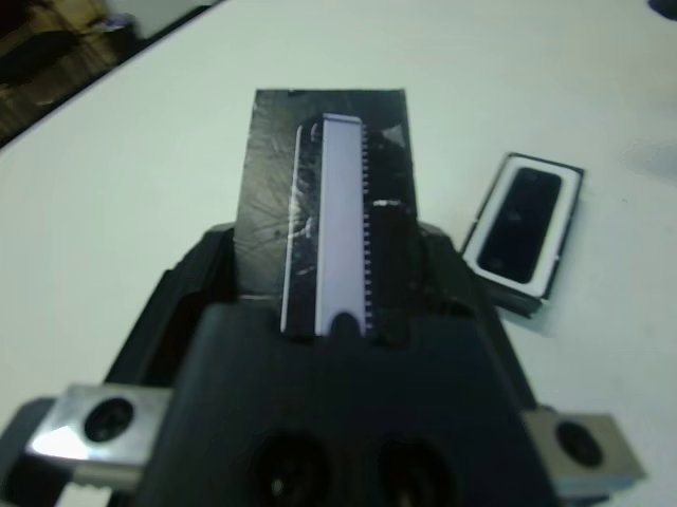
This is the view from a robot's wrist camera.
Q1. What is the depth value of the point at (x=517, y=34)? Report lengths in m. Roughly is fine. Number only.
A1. 0.36

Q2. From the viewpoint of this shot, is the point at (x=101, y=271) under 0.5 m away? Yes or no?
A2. yes

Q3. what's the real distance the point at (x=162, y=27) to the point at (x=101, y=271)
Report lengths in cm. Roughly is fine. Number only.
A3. 299

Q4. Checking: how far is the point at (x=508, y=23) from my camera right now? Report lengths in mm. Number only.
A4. 371

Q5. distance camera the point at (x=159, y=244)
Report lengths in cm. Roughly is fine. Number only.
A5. 26

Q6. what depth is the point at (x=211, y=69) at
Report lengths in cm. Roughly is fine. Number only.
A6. 41

